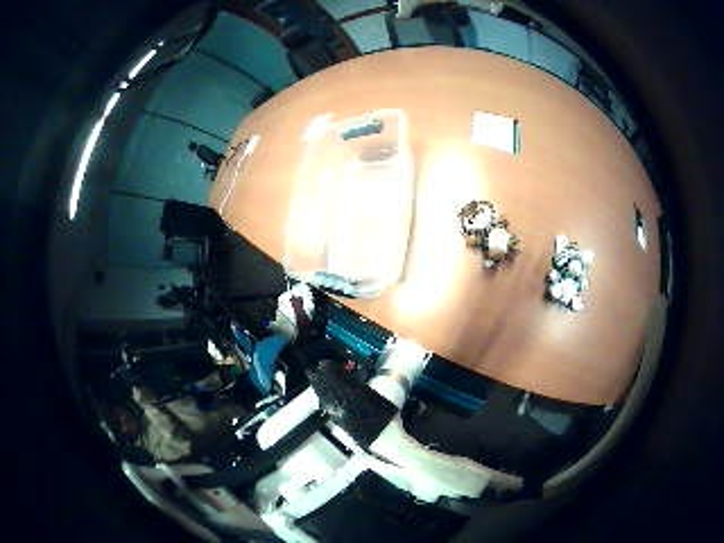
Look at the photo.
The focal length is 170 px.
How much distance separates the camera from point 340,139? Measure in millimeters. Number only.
449
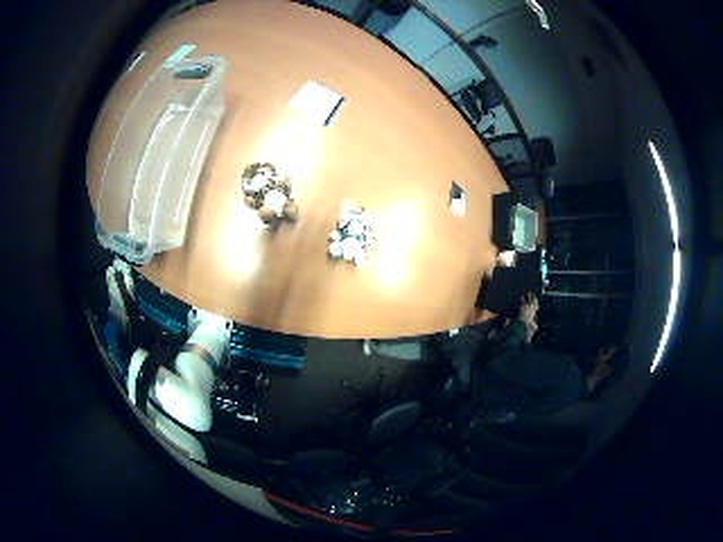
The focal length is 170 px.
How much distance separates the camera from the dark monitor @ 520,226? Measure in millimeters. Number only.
1190
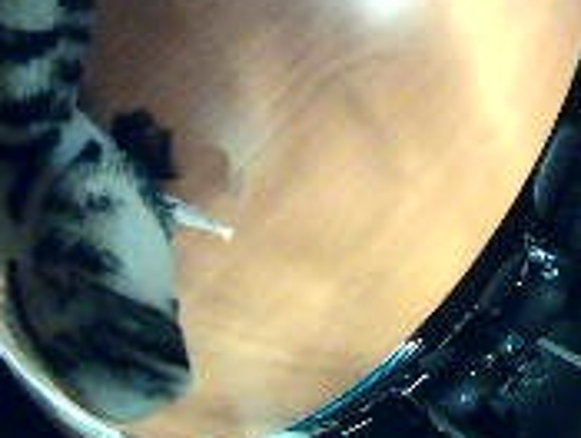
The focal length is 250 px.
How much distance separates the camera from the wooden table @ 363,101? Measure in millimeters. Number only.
101
